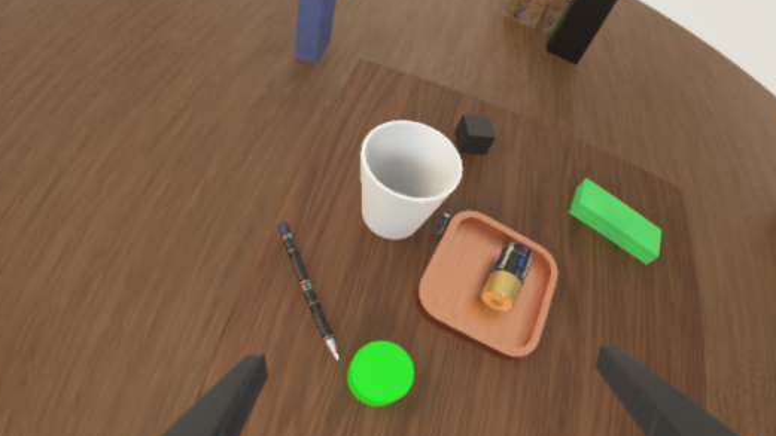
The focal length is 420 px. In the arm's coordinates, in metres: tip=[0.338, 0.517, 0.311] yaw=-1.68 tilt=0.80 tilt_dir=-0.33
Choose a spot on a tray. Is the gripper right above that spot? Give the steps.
Tray: at (466, 277)
Where the gripper would land if it went straight down: (350, 421)
Gap right in the image ≈ 0.108 m
Gap up in the image ≈ 0.138 m
Image right, in the arm's axes = (cos(yaw), sin(yaw)) = (cos(-1.68), sin(-1.68)) = (-0.109, -0.994)
Image up, in the arm's axes = (-sin(yaw), cos(yaw)) = (0.994, -0.109)
Move = gap right × image right + gap up × image up = 0.108 × (-0.109, -0.994) + 0.138 × (0.994, -0.109) = (0.125, -0.122) m
Goal = tip + move = (0.338, 0.517) + (0.125, -0.122) = (0.463, 0.395) m
Length of the move = √(0.125² + (-0.122)²) = 0.175 m
Lined up (within 0.02 m)? 0.175 ≥ 0.02, so no
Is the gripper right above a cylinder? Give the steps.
Cylinder: at (380, 374)
Where the gripper would land if it went straight down: (350, 421)
Gap right in the image ≈ 0.019 m
Gap up in the image ≈ 0.036 m
Image right, in the arm's axes = (cos(yaw), sin(yaw)) = (cos(-1.68), sin(-1.68)) = (-0.109, -0.994)
Image up, in the arm's axes = (-sin(yaw), cos(yaw)) = (0.994, -0.109)
Move = gap right × image right + gap up × image up = 0.019 × (-0.109, -0.994) + 0.036 × (0.994, -0.109) = (0.034, -0.023) m
Goal = tip + move = (0.338, 0.517) + (0.034, -0.023) = (0.372, 0.494) m
Length of the move = √(0.034² + (-0.023)²) = 0.041 m
Lined up (within 0.02 m)? 0.041 ≥ 0.02, so no
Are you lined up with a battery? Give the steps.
Battery: at (507, 277)
Where the gripper would land if it went straight down: (350, 421)
Gap right in the image ≈ 0.134 m
Gap up in the image ≈ 0.125 m
Image right, in the arm's axes = (cos(yaw), sin(yaw)) = (cos(-1.68), sin(-1.68)) = (-0.109, -0.994)
Image up, in the arm's axes = (-sin(yaw), cos(yaw)) = (0.994, -0.109)
Move = gap right × image right + gap up × image up = 0.134 × (-0.109, -0.994) + 0.125 × (0.994, -0.109) = (0.110, -0.147) m
Goal = tip + move = (0.338, 0.517) + (0.110, -0.147) = (0.448, 0.370) m
Length of the move = √(0.110² + (-0.147)²) = 0.184 m
Lined up (within 0.02 m)? 0.184 ≥ 0.02, so no
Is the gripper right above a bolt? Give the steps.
Bolt: at (443, 223)
Where the gripper would land if it went straight down: (350, 421)
Gap right in the image ≈ 0.085 m
Gap up in the image ≈ 0.193 m
Image right, in the arm's axes = (cos(yaw), sin(yaw)) = (cos(-1.68), sin(-1.68)) = (-0.109, -0.994)
Image up, in the arm's axes = (-sin(yaw), cos(yaw)) = (0.994, -0.109)
Move = gap right × image right + gap up × image up = 0.085 × (-0.109, -0.994) + 0.193 × (0.994, -0.109) = (0.183, -0.106) m
Goal = tip + move = (0.338, 0.517) + (0.183, -0.106) = (0.521, 0.411) m
Length of the move = √(0.183² + (-0.106)²) = 0.211 m
Lined up (within 0.02 m)? 0.211 ≥ 0.02, so no
